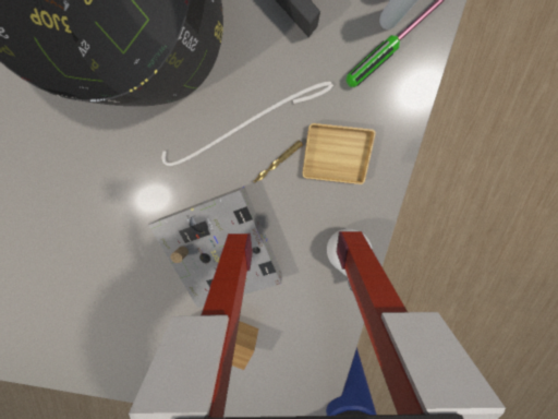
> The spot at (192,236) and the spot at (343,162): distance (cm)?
21.7
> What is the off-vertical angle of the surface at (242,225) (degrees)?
90
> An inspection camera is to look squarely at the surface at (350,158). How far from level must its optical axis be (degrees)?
90
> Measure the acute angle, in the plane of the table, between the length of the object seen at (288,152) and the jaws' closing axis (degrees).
39
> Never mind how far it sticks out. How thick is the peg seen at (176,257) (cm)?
1.5
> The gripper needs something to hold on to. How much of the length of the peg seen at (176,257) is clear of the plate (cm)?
1.8
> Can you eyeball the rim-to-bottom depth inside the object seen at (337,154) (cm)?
1.0
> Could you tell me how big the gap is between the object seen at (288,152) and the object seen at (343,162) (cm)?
0.4
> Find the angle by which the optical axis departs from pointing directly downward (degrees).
18
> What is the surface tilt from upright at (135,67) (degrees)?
90
